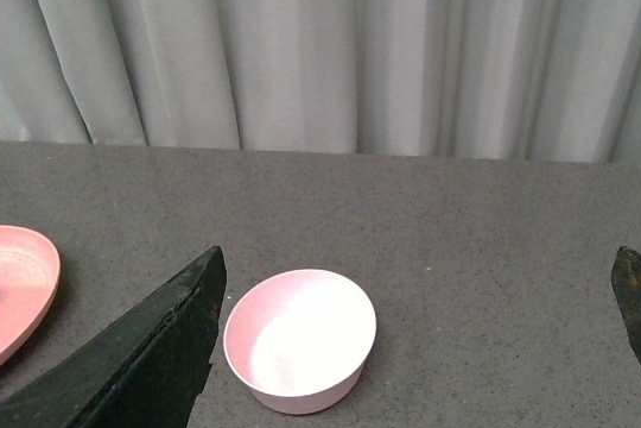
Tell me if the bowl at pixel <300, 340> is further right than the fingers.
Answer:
Nope
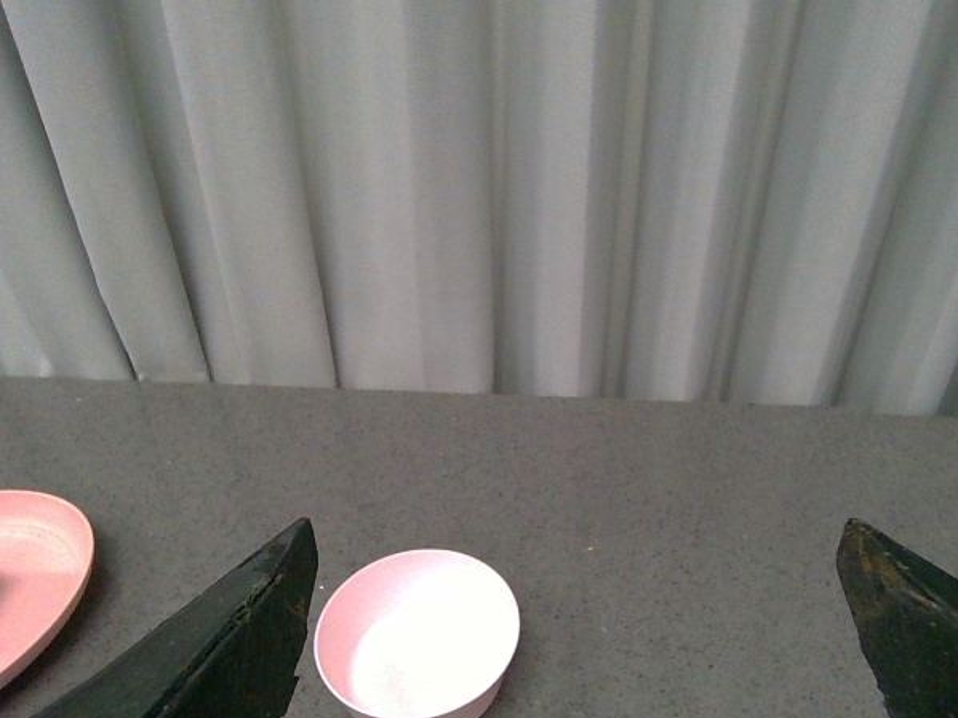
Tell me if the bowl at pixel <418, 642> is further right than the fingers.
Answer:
Nope
